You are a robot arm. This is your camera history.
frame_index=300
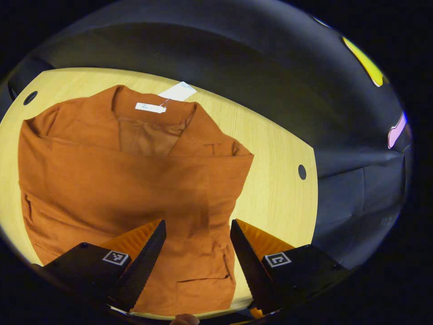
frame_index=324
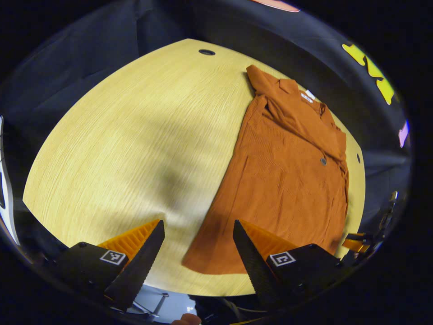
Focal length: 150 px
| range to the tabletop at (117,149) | 187 mm |
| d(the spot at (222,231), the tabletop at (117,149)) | 217 mm |
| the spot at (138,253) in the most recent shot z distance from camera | 70 mm |
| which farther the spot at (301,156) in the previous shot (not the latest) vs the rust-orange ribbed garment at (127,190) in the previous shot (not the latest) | the spot at (301,156) in the previous shot (not the latest) |
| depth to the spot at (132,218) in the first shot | 167 mm |
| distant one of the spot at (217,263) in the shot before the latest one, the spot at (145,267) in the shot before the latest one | the spot at (217,263) in the shot before the latest one |
